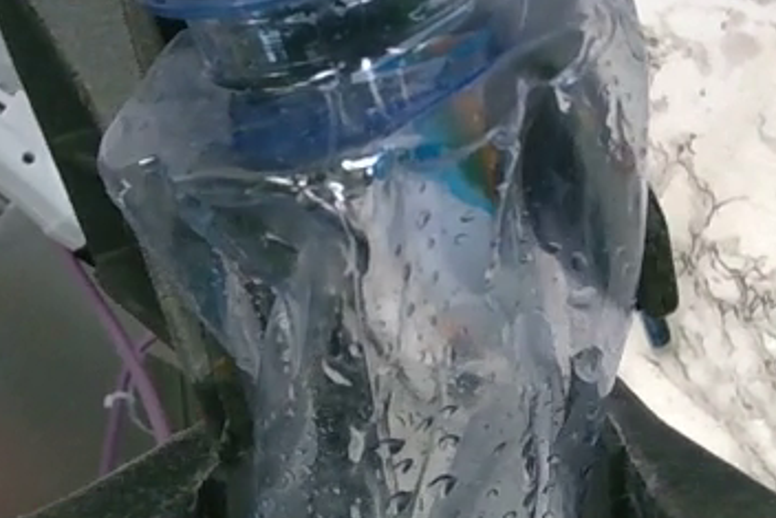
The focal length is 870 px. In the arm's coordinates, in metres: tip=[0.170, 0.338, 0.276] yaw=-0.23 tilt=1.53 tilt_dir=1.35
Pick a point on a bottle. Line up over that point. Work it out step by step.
Bottle: pixel (378, 164)
Spot straight below the gripper: (447, 370)
Gap right in the image: about 0.020 m (measured in the arm's xy plane; from this camera angle, the point appears left of the landing spot)
Gap up in the image: about -0.015 m (measured in the arm's xy plane; from this camera angle, the point appears above the landing spot)
Image right, in the arm's axes = (cos(yaw), sin(yaw)) = (cos(-0.23), sin(-0.23)) = (0.974, -0.228)
Image up, in the arm's axes = (-sin(yaw), cos(yaw)) = (0.228, 0.974)
Move = gap right * image right + gap up * image up = 0.020 * (0.974, -0.228) + (-0.015) * (0.228, 0.974) = (0.016, -0.019) m
New position = tip + move = (0.170, 0.338) + (0.016, -0.019) = (0.186, 0.319) m
Distance to move = sqrt(0.016^2 + (-0.019)^2) = 0.025 m
Lined up before moving (within 0.02 m)? 0.025 >= 0.02, so no
